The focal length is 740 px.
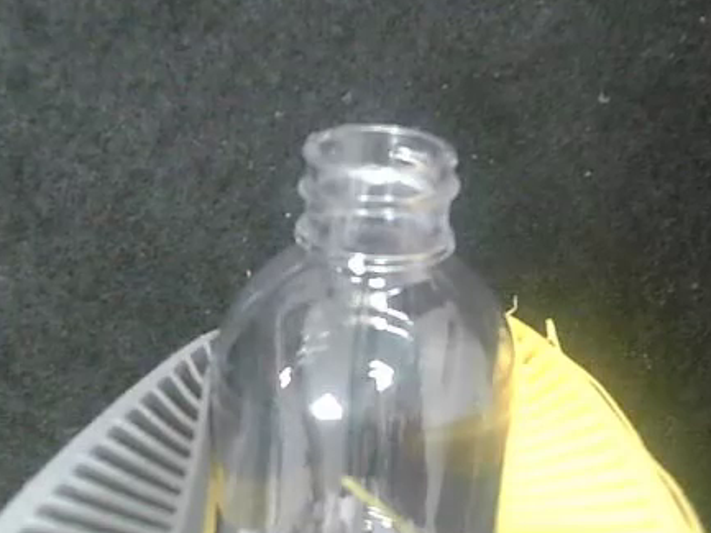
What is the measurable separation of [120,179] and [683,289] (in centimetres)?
10.4

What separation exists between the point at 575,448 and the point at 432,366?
21mm

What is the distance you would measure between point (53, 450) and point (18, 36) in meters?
0.077

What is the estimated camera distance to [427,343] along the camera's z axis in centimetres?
10.6

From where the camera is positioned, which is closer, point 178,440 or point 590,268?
point 178,440

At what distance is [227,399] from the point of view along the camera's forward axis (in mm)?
108

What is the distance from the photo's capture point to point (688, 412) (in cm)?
15.0

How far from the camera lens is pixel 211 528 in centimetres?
9.9

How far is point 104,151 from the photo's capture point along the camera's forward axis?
12.5cm

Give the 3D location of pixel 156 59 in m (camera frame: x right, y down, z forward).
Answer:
(-0.032, -0.034, 0.120)

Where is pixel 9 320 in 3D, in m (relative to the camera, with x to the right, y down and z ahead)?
(-0.063, 0.010, 0.136)

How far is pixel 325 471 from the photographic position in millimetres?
102

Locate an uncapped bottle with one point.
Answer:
(376,212)

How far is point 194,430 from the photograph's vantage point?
0.104 m

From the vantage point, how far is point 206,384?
0.112 m

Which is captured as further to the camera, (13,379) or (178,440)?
(13,379)
